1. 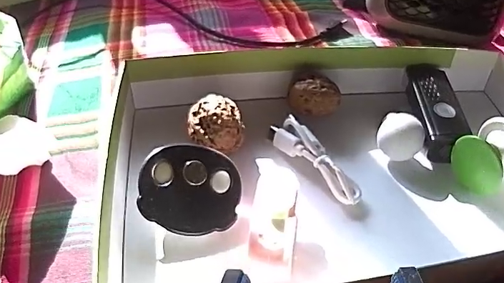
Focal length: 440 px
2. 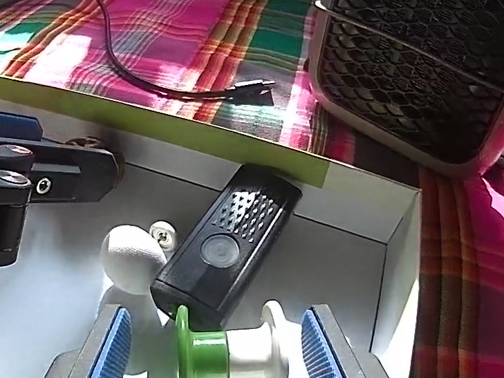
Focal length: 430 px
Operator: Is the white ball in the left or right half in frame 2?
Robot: left
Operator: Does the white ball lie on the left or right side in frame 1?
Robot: right
